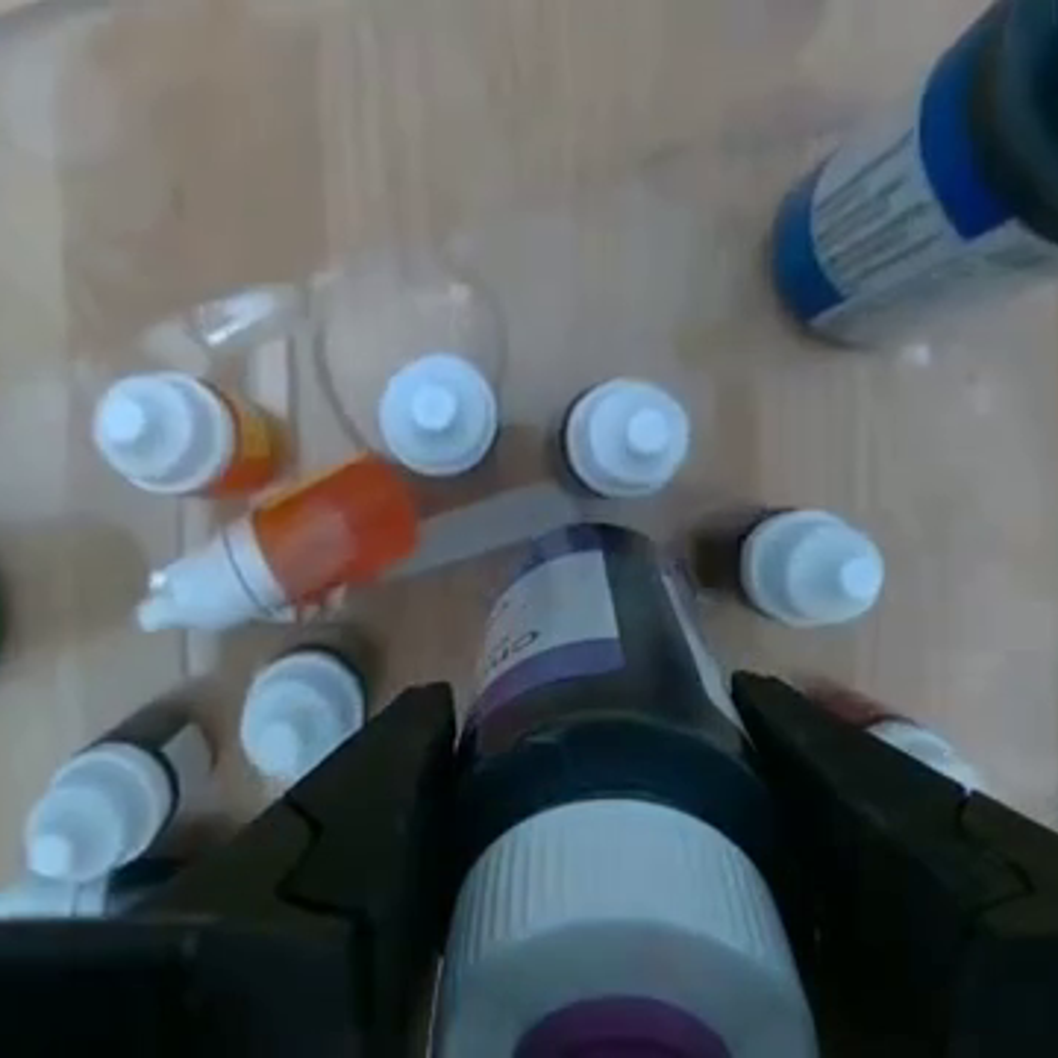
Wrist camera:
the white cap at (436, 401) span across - 1.7 centimeters
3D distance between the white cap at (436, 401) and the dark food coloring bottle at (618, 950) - 8.6 centimeters
